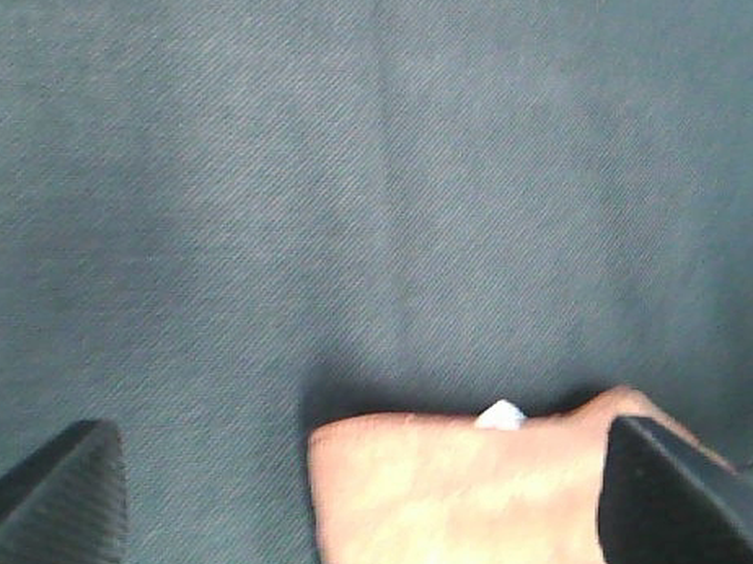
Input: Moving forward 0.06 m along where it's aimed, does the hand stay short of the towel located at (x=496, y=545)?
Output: yep
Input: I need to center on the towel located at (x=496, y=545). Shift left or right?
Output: right
